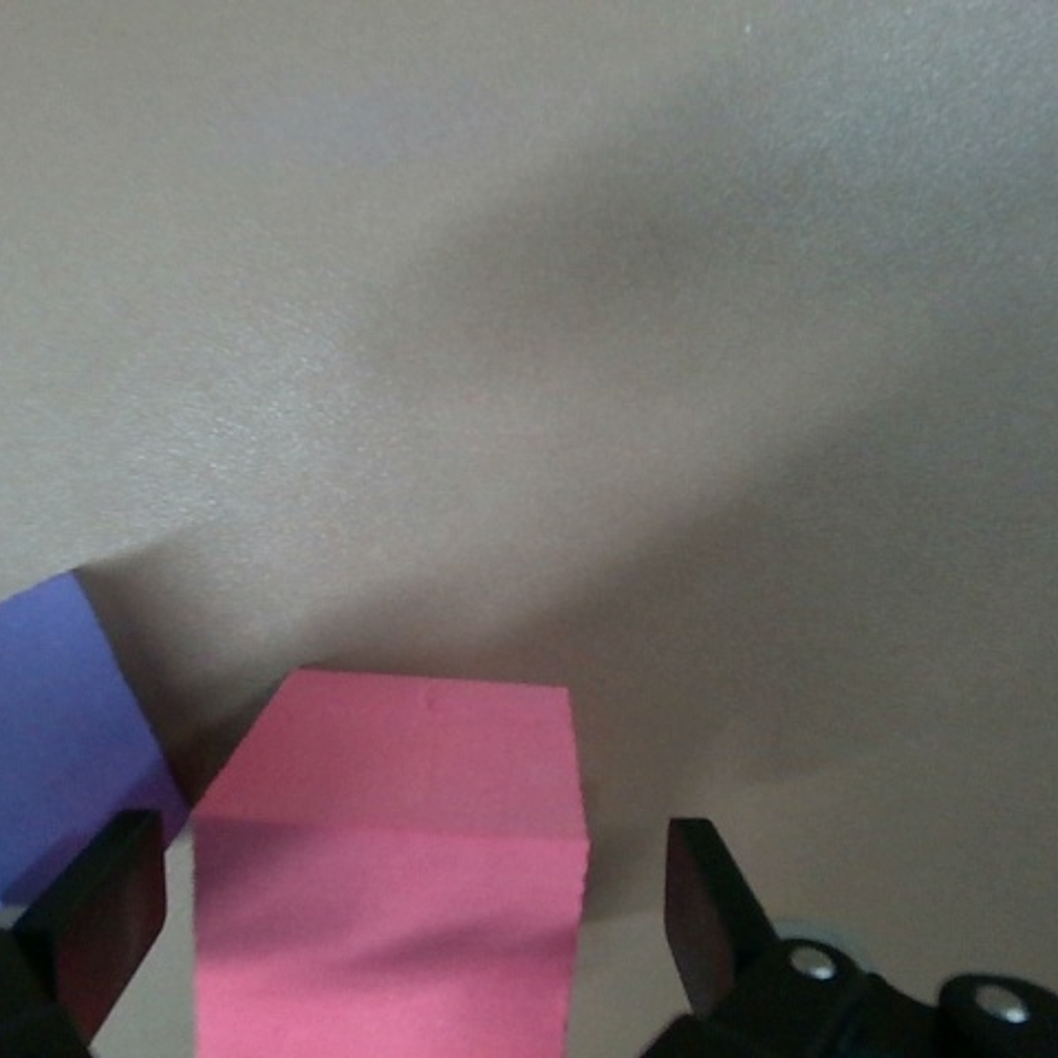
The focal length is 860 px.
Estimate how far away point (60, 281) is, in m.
0.172
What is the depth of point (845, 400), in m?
0.166
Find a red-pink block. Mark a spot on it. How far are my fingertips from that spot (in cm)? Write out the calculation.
Where the fingertips would meet: at (416, 861), depth ≈ 16.4 cm
Red-pink block: at (391, 847), depth ≈ 12.6 cm
Ahead = object depth − fingertip depth = 12.6 − 16.4 = -3.8 cm
Right of the fingertips ≈ -0.1 cm
Down from the fingertips ≈ -1.7 cm
Straight-line distance = √(ahead² + right² + down²) = √((-3.8)² + (-0.1)² + (-1.7)²) = 4.2 cm
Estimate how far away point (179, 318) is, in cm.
17.2
